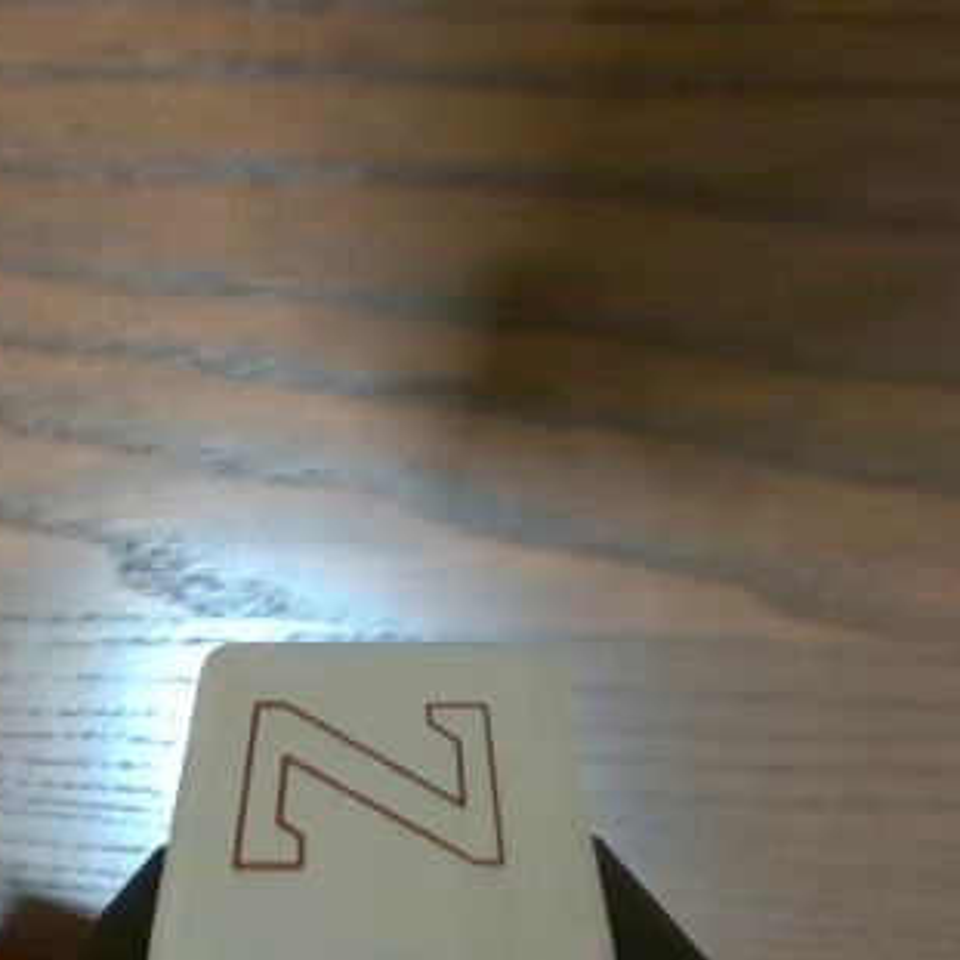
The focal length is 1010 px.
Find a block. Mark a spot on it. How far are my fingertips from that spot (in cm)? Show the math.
Where the fingertips would meet: pixel (361, 918), depth: about 9.5 cm
Block: pixel (384, 946), depth: about 6.5 cm
Ahead = object depth - fingertip depth = 6.5 - 9.5 = -3.0 cm
Right of the fingertips: about 0.2 cm
Down from the fingertips: about -0.9 cm
Distance = sqrt(ahead^2 + right^2 + down^2) = sqrt((-3.0)^2 + 0.2^2 + (-0.9)^2) = 3.1 cm
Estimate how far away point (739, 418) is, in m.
0.132
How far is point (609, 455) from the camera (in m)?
0.136
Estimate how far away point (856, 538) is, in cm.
13.4
